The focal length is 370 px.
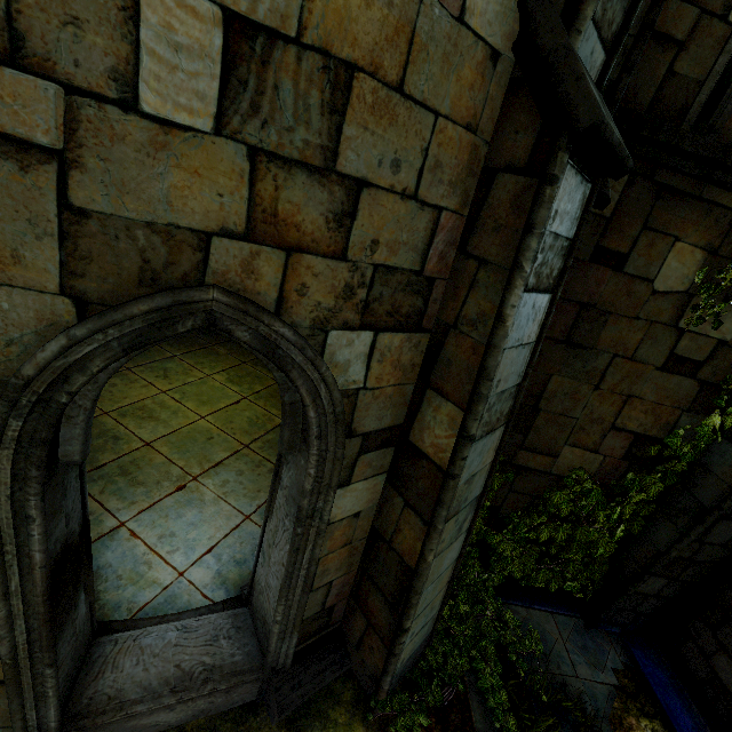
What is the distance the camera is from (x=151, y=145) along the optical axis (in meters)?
1.55

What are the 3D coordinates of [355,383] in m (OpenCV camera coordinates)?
(-0.08, 0.13, 2.61)

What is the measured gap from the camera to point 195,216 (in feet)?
5.62

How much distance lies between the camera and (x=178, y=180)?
5.36 ft

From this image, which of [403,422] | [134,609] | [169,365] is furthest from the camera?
[169,365]

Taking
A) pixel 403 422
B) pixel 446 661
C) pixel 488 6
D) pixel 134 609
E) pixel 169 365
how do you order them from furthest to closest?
pixel 169 365 > pixel 446 661 > pixel 134 609 > pixel 403 422 > pixel 488 6

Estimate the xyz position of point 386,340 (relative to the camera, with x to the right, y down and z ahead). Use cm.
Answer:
(14, -18, 262)

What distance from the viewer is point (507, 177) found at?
2.32 meters

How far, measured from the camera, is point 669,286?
13.3ft

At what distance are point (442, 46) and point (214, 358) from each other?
8.49 m

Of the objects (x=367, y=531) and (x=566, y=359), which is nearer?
(x=367, y=531)

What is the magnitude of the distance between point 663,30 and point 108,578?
309 inches

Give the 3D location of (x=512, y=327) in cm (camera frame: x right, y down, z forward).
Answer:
(101, -26, 251)

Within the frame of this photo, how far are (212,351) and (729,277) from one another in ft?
31.5

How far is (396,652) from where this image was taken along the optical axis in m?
3.43

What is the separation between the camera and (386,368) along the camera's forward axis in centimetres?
274

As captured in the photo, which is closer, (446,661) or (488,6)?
(488,6)

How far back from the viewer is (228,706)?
3.70 metres

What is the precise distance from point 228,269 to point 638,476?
5.48 meters

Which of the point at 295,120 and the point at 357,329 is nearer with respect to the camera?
the point at 295,120

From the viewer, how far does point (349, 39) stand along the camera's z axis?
65.4 inches

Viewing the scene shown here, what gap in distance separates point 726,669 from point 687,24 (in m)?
6.79

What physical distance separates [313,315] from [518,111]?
1759mm
